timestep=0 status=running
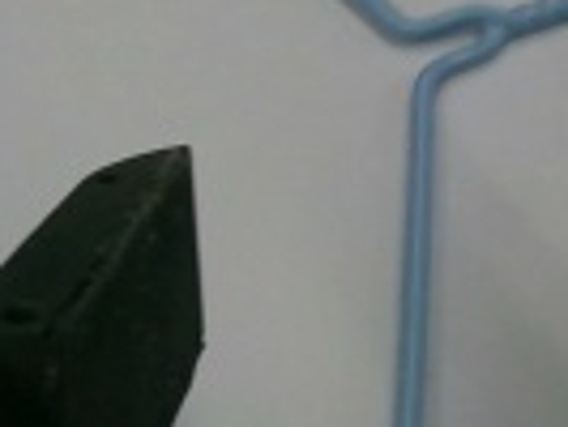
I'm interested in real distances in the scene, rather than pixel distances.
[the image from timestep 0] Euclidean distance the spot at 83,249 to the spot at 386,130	10 cm
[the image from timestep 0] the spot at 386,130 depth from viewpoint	18 cm
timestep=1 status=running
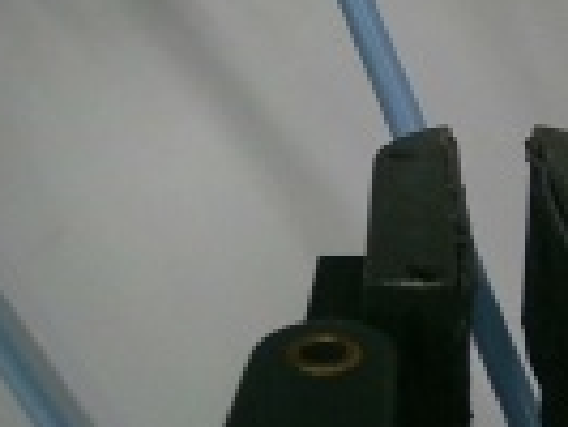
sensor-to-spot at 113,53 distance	19 cm
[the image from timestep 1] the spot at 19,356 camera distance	17 cm
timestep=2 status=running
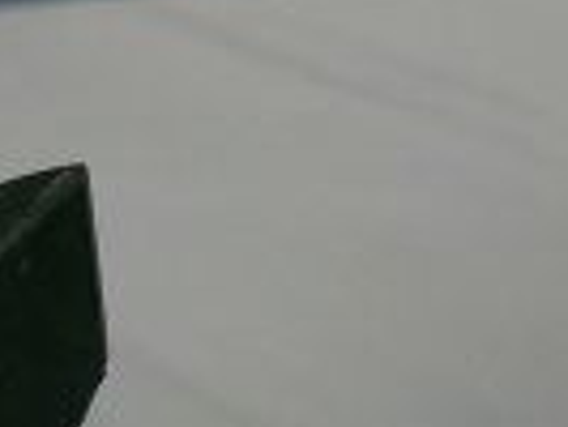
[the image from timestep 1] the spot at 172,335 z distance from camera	17 cm
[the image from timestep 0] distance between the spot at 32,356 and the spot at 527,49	13 cm
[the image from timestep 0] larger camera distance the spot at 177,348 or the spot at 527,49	the spot at 527,49
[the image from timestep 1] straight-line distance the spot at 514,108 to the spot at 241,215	6 cm
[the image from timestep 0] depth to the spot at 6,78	20 cm
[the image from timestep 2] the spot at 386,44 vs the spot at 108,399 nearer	the spot at 108,399
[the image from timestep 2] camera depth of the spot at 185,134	30 cm
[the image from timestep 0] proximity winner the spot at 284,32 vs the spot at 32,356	the spot at 32,356
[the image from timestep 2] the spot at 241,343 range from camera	24 cm
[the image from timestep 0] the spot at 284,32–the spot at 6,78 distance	6 cm
